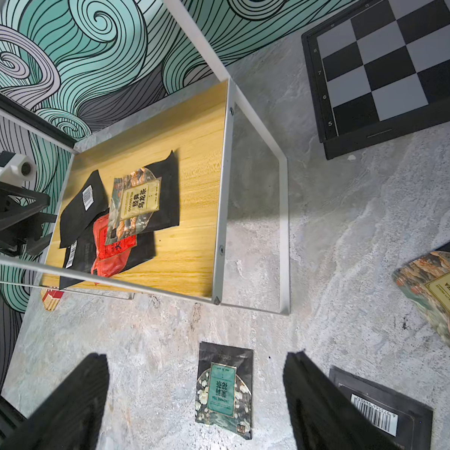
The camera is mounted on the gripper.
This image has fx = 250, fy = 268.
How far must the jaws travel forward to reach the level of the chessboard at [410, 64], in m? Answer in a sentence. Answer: Measured along the approach axis, the fingertips are short of the chessboard at [410, 64] by 0.246 m.
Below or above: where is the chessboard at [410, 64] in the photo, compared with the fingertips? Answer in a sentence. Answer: The chessboard at [410, 64] appears above the fingertips in the photo.
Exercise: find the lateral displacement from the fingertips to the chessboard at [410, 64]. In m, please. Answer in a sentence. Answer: The lateral offset of the chessboard at [410, 64] from the gripper fingertips is 0.229 m right.
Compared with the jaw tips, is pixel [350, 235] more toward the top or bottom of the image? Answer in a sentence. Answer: Pixel [350, 235] is closer to the top edge than the jaw tips.
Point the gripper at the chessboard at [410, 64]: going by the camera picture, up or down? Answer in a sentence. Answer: The gripper, to aim squarely at the chessboard at [410, 64], must move in the image up.
